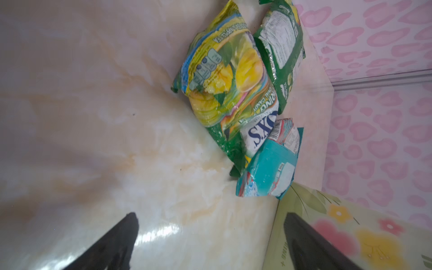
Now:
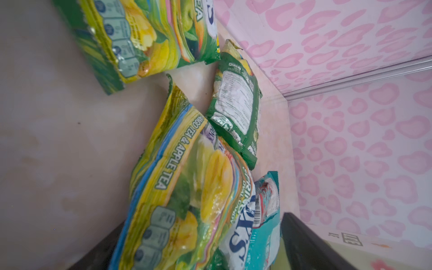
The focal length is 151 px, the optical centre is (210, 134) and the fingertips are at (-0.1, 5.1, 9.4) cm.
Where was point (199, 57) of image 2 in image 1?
out of view
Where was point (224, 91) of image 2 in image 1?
[270, 24]
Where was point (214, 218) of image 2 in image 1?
[243, 91]
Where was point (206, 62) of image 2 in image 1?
[260, 2]
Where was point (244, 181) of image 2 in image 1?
[270, 88]
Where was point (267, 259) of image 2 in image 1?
[276, 183]
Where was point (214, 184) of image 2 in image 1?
[247, 65]
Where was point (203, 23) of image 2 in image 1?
out of view
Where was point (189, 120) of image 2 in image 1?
[238, 20]
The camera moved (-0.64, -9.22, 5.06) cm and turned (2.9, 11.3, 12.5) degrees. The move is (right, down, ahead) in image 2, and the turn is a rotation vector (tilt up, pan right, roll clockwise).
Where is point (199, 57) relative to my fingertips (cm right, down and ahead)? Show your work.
In image 1: out of view, so can't triangulate
Depth by eye ≈ 14.3 cm
Right of the camera ≈ -1.1 cm
Down from the camera ≈ -6.9 cm
From the fingertips = (right, down, depth) - fingertips = (-1.1, -6.9, 14.3) - (-0.1, 5.1, 9.4) = (-1.0, -12.0, 4.9) cm
Is that point where the fingertips would close? no
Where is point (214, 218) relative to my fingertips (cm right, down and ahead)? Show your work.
In image 1: (243, 91)
Lens distortion: small
Without the rotation = (243, 91) rotated by (-2.9, -11.3, -12.5) degrees = (204, 97)
Parallax in y = 97 - 218 = -121 px
Pixels from centre = 97 - 134 = -37 px
Depth = (focal length · move down - pixels from centre · move ahead) / parallax = (151 · (-9.22) - (-37) · 5.06) / (-121) = (-1392.22 - (-187.22)) / (-121) = -1205 / (-121) = 10.0 cm
Right of the camera ≈ 0.3 cm
Down from the camera ≈ 5.2 cm
From the fingertips = (right, down, depth) - fingertips = (0.3, 5.2, 10.0) - (-0.1, 5.1, 9.4) = (0.4, 0.1, 0.6) cm
Is that point where the fingertips would close? yes
